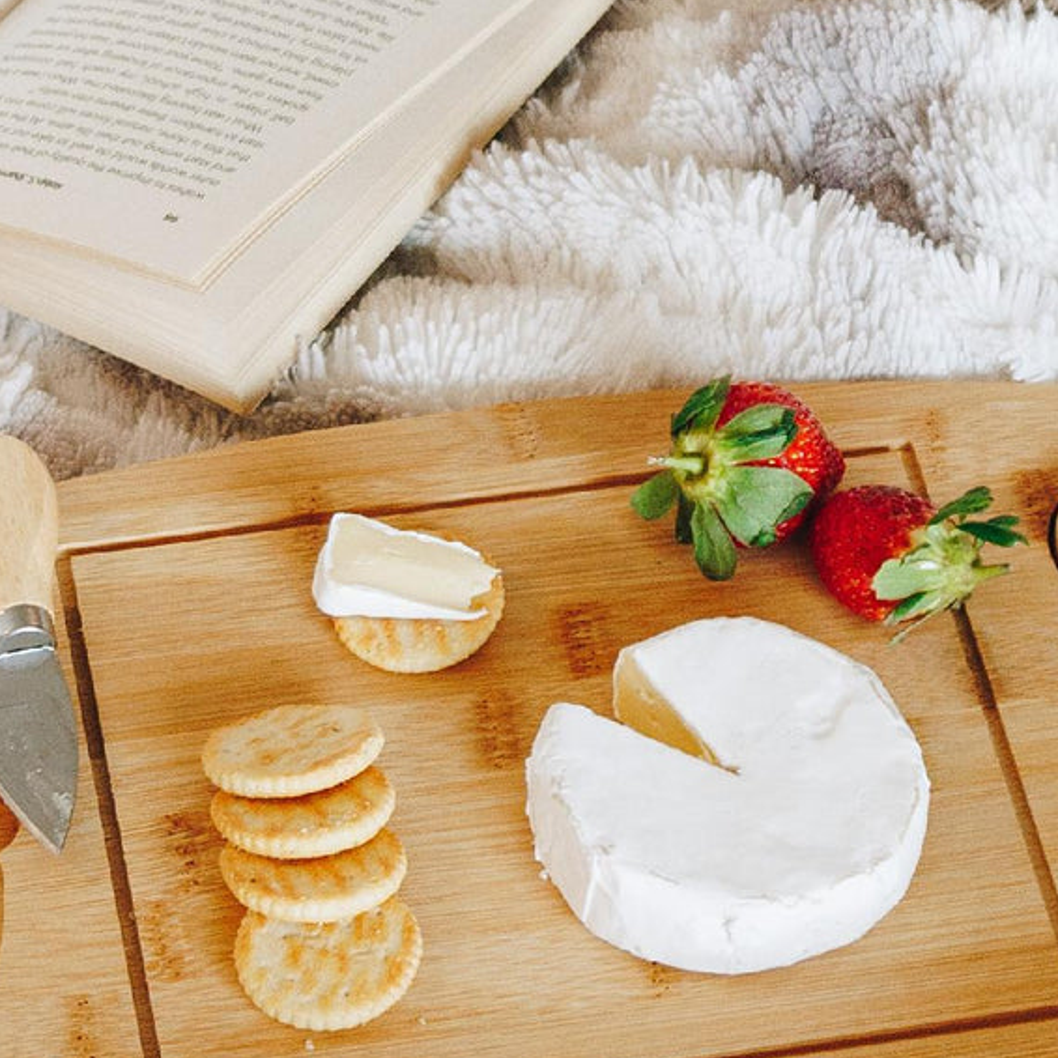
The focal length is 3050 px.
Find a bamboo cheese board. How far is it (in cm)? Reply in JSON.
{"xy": [513, 1002], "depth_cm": 68.4}
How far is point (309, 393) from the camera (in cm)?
78.6
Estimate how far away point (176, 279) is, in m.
0.756
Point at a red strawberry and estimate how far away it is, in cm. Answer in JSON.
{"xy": [905, 550], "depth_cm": 71.6}
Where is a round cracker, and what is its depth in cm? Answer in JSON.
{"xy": [328, 967], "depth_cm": 67.6}
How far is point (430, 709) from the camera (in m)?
0.723
